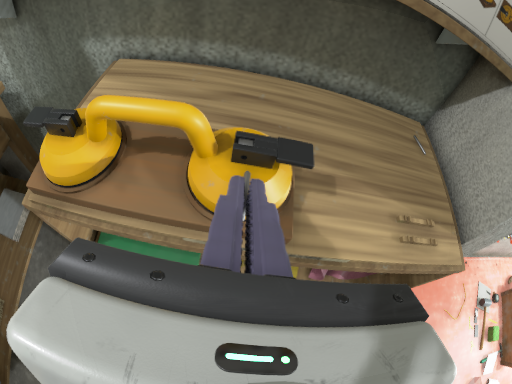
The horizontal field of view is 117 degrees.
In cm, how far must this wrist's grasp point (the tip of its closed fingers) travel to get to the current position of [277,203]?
5.9

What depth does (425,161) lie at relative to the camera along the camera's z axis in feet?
1.337

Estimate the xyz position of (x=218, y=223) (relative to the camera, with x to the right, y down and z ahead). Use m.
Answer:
(-0.019, 0.016, 0.125)

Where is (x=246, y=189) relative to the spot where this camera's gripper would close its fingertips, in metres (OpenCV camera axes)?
(0.001, -0.001, 0.003)

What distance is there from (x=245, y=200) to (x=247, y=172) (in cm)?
2.8

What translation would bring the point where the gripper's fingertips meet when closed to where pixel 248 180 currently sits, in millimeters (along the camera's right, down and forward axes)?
(2, -9, 8)

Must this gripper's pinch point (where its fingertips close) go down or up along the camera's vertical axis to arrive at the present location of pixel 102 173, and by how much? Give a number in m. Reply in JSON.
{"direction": "up", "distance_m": 0.021}

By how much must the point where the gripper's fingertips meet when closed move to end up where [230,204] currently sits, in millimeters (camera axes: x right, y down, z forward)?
(-6, 8, -60)

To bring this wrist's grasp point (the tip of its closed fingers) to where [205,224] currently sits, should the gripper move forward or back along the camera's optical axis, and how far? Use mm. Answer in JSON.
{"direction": "forward", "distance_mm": 44}

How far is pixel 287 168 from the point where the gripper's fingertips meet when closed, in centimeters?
7.8

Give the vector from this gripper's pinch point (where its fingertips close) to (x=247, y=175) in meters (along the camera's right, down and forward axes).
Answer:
(0.001, -0.013, 0.010)

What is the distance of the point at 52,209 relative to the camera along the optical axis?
10.00 inches

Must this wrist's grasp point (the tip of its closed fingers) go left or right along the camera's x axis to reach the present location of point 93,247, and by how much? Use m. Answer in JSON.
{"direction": "left", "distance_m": 0.046}

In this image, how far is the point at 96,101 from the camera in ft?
0.632

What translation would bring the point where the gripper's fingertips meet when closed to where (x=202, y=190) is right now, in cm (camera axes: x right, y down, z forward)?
(-4.4, -0.1, 3.5)

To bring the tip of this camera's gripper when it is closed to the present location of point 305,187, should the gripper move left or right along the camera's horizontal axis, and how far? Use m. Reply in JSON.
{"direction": "right", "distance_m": 0.074}

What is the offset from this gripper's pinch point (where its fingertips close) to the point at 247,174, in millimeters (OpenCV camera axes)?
(1, -14, 10)

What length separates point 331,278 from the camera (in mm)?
519
